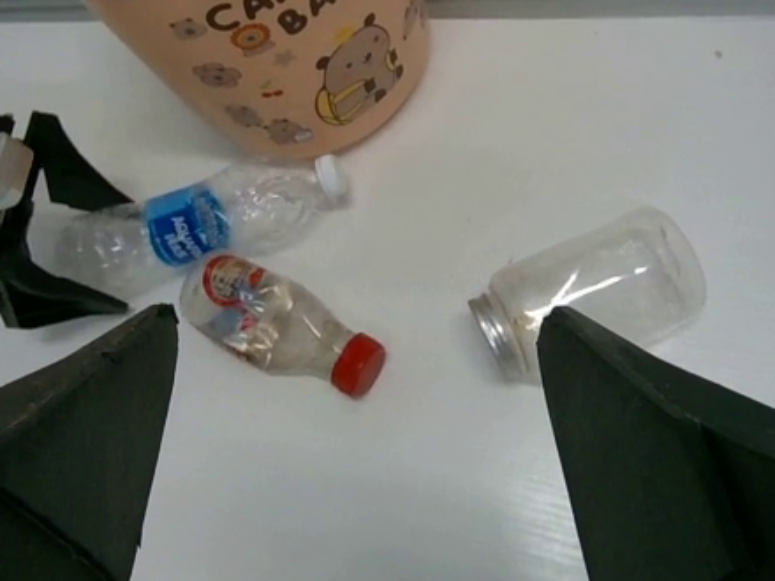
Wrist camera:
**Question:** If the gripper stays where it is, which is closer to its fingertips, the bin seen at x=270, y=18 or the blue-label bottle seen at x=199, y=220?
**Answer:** The bin

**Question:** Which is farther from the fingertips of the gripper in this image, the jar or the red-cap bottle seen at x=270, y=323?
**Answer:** The red-cap bottle

